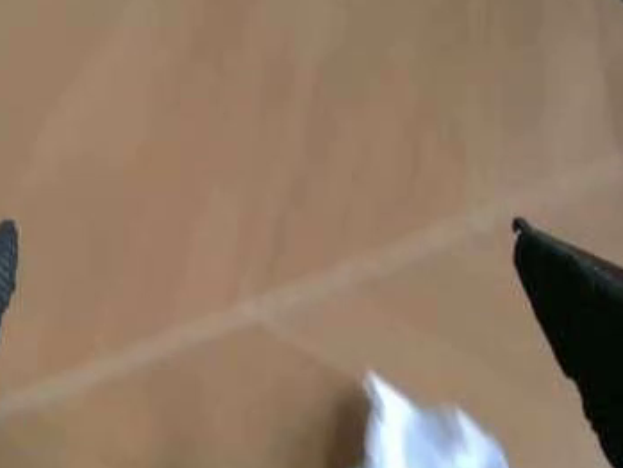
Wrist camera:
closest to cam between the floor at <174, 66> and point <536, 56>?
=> floor at <174, 66>
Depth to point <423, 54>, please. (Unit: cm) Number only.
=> 54.3
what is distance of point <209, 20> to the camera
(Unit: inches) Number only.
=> 17.6
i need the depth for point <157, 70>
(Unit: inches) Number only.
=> 15.6
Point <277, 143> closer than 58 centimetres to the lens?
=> yes
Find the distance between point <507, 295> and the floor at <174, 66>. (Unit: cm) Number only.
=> 26.4
